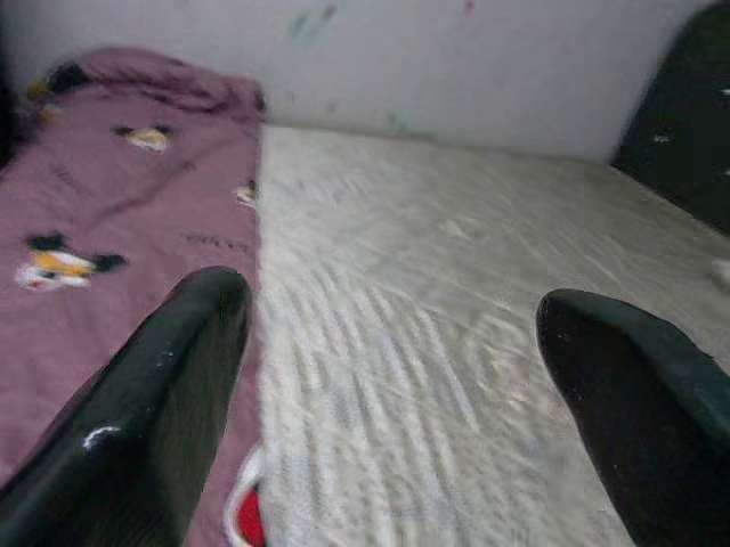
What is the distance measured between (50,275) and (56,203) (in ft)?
0.61

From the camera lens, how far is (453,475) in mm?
512

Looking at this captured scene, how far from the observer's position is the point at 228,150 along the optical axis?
102.3cm

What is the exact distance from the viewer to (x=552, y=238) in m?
1.07

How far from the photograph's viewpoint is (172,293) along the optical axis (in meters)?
0.09

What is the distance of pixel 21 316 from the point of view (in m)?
0.56

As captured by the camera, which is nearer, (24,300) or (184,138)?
(24,300)

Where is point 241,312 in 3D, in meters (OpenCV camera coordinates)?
(-0.027, 0.009, 0.099)

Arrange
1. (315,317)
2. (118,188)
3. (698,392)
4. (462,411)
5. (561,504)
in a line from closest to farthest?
(698,392)
(561,504)
(462,411)
(315,317)
(118,188)

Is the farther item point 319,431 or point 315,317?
point 315,317

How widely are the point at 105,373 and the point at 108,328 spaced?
0.58 m

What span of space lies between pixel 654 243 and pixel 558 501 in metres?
0.91

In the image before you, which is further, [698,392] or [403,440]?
[403,440]

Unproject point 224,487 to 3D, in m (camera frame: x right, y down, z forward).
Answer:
(-0.132, 0.198, 0.424)

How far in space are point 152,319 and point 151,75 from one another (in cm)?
124.8

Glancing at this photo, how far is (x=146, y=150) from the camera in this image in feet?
3.13

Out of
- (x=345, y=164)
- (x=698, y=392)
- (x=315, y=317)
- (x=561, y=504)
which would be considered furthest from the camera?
(x=345, y=164)

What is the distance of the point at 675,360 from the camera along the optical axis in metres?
0.07

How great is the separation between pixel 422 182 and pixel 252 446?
862 mm

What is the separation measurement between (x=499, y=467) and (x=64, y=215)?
73.2cm

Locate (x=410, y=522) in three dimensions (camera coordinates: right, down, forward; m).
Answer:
(0.042, 0.251, 0.461)

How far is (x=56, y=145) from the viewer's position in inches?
35.19

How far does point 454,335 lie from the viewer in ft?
2.33
